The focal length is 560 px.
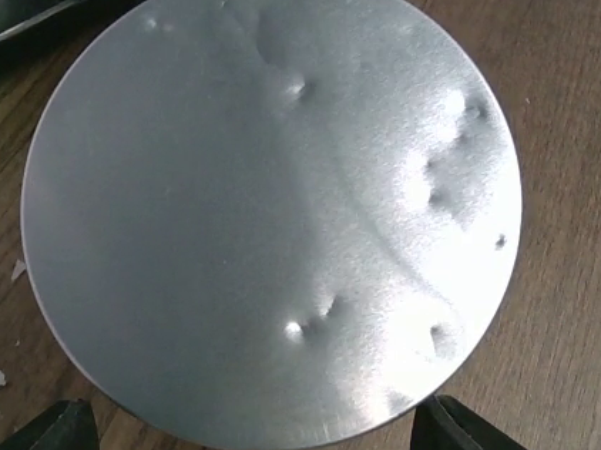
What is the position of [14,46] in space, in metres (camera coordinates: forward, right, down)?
(0.205, -0.110, -0.069)

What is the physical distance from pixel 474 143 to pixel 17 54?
0.19 metres

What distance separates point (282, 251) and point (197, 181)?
0.71 inches

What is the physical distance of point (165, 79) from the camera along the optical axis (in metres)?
0.09

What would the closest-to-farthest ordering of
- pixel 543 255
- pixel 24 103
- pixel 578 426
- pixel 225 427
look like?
pixel 225 427, pixel 578 426, pixel 543 255, pixel 24 103

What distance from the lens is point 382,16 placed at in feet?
0.32

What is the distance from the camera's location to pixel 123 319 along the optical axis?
0.276 feet

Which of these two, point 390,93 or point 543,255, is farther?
point 543,255

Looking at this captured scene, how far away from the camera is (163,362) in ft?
0.27

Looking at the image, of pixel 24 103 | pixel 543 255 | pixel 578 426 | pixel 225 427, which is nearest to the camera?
pixel 225 427

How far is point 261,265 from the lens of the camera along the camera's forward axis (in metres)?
0.09

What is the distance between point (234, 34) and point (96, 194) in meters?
0.04

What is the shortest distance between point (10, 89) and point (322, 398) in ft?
0.71

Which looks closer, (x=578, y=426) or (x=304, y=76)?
(x=304, y=76)

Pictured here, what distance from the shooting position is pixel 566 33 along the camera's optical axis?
0.806 ft

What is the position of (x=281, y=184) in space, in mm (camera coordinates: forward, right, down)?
(90, -3, -7)

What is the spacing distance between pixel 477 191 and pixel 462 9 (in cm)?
18.8

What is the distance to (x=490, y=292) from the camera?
0.287ft

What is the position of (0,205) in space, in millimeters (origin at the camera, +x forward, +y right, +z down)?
(209, -118, -8)

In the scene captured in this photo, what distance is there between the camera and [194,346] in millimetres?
84

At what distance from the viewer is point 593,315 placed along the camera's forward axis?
0.642ft

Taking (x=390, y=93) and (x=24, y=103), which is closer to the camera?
(x=390, y=93)

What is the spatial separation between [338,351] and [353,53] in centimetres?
4.9
